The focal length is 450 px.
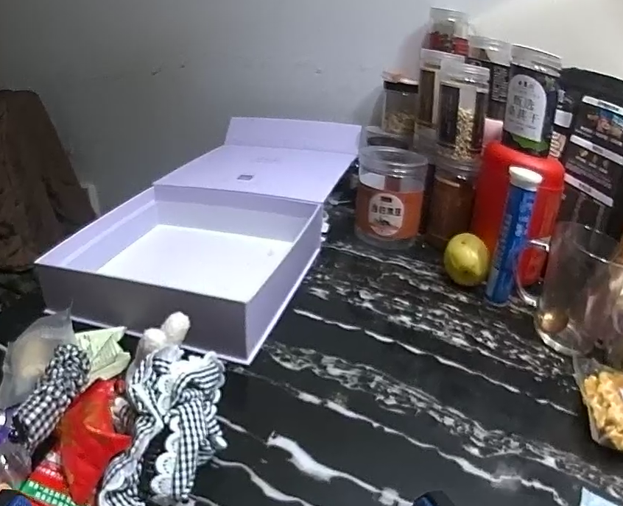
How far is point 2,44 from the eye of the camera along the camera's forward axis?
0.94m

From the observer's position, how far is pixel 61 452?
8.66 inches

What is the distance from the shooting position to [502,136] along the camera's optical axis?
47.4 cm

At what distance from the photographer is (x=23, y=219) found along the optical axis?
2.732 feet

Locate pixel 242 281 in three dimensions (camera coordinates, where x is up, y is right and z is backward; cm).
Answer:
(-2.8, -6.9, -45.5)

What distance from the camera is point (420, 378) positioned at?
1.150 feet

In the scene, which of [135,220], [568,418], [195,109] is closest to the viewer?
[568,418]

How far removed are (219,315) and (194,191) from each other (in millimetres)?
256

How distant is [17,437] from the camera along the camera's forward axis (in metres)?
0.20

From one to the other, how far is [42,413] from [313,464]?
0.17 meters

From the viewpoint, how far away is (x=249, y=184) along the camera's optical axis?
550 mm

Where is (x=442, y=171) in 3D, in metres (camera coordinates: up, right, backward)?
(0.104, 0.161, -0.539)

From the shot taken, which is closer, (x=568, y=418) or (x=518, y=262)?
(x=568, y=418)

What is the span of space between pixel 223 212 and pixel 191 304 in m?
0.23

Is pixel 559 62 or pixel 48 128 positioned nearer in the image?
pixel 559 62

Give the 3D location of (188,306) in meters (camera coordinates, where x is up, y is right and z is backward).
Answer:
(-0.040, -0.095, -0.340)

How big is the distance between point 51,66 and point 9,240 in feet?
1.50

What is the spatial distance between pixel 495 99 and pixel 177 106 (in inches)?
23.55

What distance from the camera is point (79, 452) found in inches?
8.48

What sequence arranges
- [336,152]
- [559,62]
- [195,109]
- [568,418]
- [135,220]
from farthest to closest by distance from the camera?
[195,109] → [336,152] → [135,220] → [559,62] → [568,418]

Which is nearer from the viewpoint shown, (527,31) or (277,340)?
(277,340)

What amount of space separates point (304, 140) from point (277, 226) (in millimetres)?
245

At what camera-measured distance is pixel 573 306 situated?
38.3 cm
